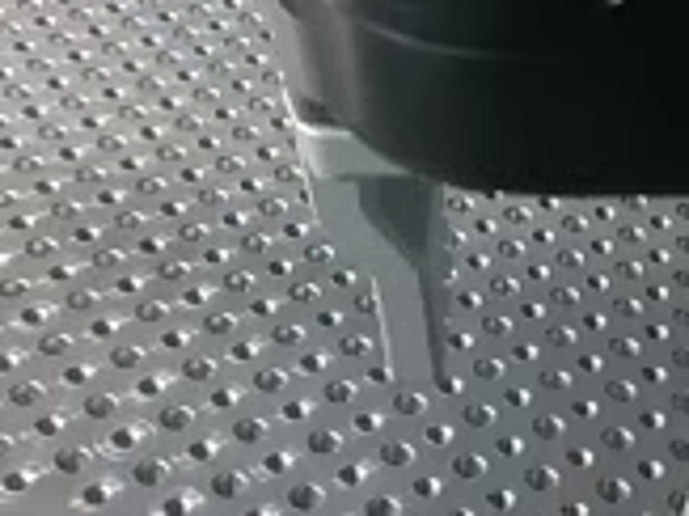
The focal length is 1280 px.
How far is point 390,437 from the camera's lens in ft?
1.165

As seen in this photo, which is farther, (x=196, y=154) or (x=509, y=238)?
(x=196, y=154)

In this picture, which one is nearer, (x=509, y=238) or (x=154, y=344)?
(x=154, y=344)

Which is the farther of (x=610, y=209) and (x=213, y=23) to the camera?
(x=213, y=23)

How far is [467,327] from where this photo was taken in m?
0.392

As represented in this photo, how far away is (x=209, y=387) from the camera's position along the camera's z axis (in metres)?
0.369

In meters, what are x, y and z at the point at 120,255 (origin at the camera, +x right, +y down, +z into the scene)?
(-0.068, 0.000, 0.413)

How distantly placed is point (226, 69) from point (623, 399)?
0.700ft

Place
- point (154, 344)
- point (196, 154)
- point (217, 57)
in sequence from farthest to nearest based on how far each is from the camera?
point (217, 57) > point (196, 154) > point (154, 344)

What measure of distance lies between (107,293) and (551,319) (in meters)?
0.133

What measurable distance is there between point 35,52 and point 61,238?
113 mm

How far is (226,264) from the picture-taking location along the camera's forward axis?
41.1 centimetres

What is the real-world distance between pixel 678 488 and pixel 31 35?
1.000ft

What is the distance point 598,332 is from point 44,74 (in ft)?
0.745

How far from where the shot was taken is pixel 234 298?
1.309ft

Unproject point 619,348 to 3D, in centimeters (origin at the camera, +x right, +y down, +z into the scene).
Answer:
(8.5, 2.8, 39.1)

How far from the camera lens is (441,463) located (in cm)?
34.8

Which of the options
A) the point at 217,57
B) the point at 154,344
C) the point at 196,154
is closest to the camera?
the point at 154,344

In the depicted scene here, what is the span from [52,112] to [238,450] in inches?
6.88

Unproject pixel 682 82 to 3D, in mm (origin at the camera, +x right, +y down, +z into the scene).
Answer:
(22, -12, 82)

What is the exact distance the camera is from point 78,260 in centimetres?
41.0

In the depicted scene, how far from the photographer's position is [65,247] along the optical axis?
415mm

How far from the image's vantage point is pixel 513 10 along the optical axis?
0.081 m
